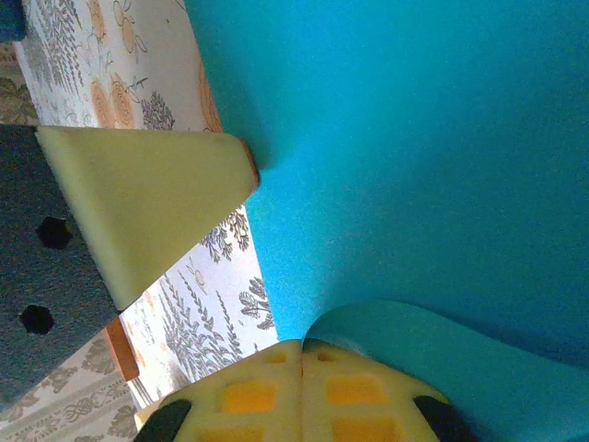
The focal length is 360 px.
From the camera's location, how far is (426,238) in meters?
0.062

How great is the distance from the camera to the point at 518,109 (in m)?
0.045

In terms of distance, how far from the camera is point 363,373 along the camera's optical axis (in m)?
0.072

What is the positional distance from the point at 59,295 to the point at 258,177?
5.2 centimetres

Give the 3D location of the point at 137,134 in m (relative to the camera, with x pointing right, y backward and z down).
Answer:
(-0.030, -0.068, -0.016)

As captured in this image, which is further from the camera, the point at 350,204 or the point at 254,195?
the point at 254,195

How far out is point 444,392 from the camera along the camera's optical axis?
0.213 feet

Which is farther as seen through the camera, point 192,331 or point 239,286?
point 192,331

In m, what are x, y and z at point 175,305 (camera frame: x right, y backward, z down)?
(-0.071, -0.209, 0.049)

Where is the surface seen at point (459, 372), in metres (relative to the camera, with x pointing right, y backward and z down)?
(0.028, -0.062, 0.026)

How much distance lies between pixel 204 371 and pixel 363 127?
0.185 m

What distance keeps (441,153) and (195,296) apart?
5.77 inches

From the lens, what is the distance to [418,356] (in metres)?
0.069

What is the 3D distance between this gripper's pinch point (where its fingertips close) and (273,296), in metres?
0.023

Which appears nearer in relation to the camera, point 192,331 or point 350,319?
point 350,319

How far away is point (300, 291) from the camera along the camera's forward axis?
0.098m

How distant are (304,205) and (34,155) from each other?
0.173ft

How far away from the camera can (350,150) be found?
0.226ft

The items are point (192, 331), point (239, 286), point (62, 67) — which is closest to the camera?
point (239, 286)

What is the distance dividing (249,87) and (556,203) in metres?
0.069

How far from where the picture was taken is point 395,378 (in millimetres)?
69

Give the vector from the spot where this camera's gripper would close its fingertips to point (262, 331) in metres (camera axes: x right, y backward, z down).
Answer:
(-0.013, -0.033, 0.003)

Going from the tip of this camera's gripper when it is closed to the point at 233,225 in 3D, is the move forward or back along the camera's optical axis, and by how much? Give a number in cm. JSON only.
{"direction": "forward", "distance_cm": 2.5}

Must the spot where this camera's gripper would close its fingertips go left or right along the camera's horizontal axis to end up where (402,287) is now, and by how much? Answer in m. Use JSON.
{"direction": "right", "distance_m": 0.019}

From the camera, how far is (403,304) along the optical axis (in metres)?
0.070

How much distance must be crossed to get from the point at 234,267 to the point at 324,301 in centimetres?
4.7

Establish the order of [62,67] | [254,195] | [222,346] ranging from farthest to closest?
[62,67] → [222,346] → [254,195]
